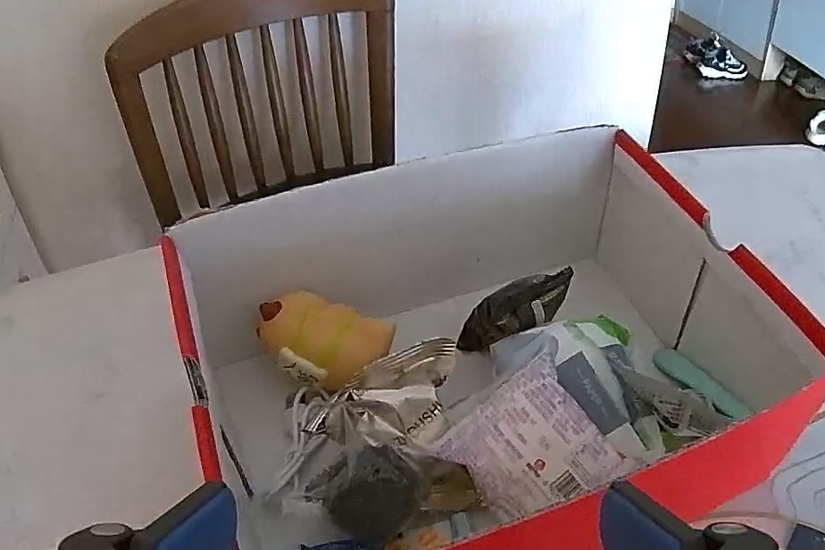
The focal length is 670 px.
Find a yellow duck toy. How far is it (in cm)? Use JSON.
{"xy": [329, 331], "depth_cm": 35.5}
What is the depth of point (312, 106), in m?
1.038
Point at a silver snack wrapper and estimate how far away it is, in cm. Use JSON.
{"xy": [391, 403], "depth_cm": 32.1}
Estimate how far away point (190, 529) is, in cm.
11.1
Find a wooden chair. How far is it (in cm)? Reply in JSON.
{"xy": [251, 4], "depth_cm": 87.3}
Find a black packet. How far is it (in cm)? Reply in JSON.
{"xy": [516, 304], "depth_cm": 35.7}
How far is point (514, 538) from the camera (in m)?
0.222
